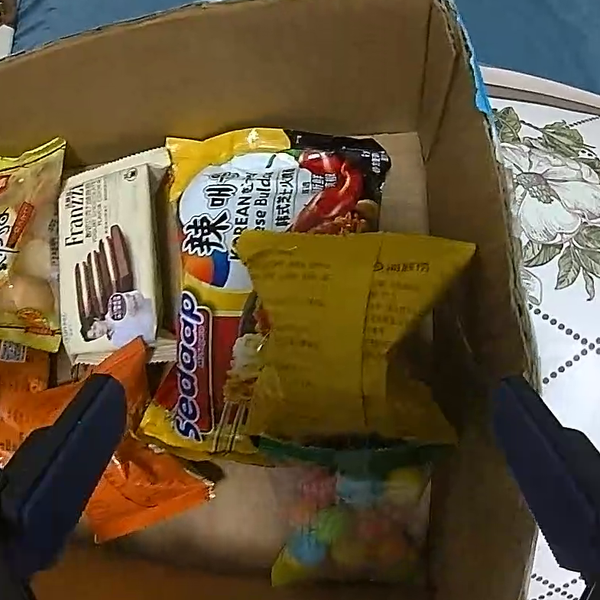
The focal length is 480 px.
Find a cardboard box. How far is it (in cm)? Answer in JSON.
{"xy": [357, 61], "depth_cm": 19.5}
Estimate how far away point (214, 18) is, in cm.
16.9
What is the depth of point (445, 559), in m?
0.162
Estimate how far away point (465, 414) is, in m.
0.161
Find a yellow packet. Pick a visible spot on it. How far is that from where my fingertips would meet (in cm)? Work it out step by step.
Where the fingertips would meet: at (310, 376), depth ≈ 12.9 cm
Yellow packet: at (340, 300), depth ≈ 15.1 cm
Ahead = object depth − fingertip depth = 15.1 − 12.9 = 2.2 cm
Right of the fingertips ≈ 1.0 cm
Down from the fingertips ≈ -1.9 cm
Total distance = √(ahead² + right² + down²) = √(2.2² + 1.0² + (-1.9)²) = 3.1 cm
